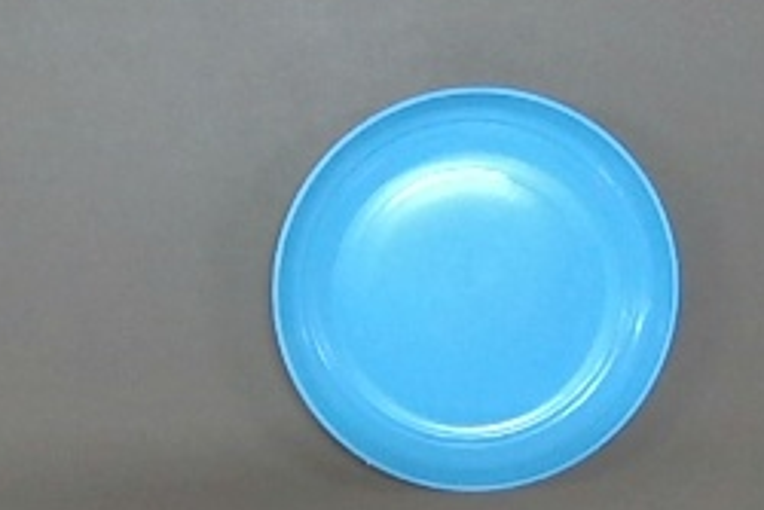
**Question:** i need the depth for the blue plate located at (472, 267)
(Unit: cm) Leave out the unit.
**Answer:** 59

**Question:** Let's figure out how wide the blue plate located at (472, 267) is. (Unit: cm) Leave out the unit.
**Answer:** 20

